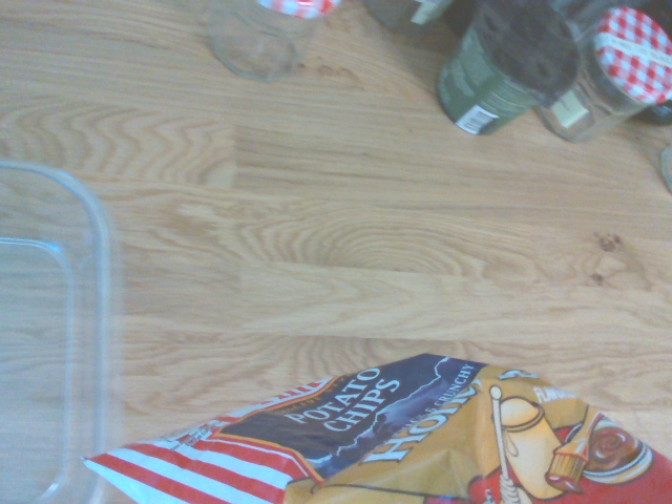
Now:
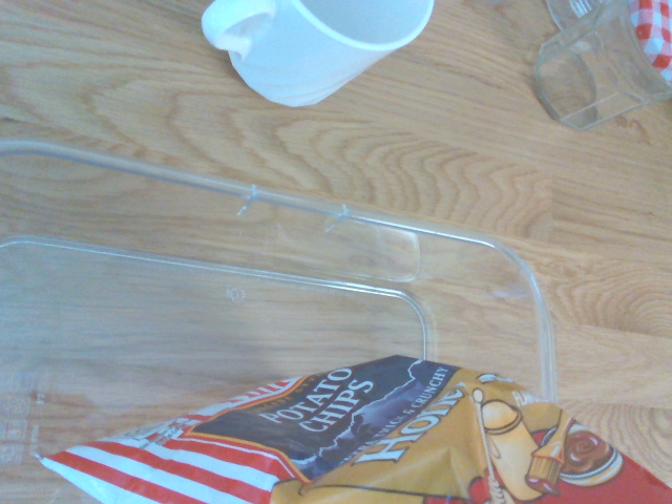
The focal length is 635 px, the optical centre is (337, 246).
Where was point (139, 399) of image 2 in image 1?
out of view
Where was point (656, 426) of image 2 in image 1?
[374, 356]
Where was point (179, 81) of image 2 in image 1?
out of view
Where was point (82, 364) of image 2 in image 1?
out of view
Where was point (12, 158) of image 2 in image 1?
out of view
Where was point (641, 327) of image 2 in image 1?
[351, 260]
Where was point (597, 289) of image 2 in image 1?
[295, 227]
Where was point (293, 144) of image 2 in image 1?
out of view
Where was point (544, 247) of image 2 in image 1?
[225, 192]
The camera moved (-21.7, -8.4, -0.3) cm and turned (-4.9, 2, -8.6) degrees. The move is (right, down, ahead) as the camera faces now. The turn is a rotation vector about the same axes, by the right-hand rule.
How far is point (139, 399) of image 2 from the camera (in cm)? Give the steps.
Match in image 1: out of view, so can't triangulate
Estimated depth ≈ 28.1 cm
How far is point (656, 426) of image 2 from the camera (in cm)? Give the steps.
Match in image 1: (374, 356)
Lens distortion: small
With the camera's turn undone = (374, 356) rotated by (4.9, -2, 8.6) degrees = (339, 303)
Parallax in x = 339 − 656 = -317 px
Pixels from centre = 339 − 337 = 2 px
Depth = (focal length × move right − pixels from centre × move ahead) ÷ parallax = (635 × (-21.7) − 2 × (-0.3)) ÷ (-317) = (-13779.5 − (-0.6)) ÷ (-317) = -13778.9 ÷ (-317) = 43.5 cm
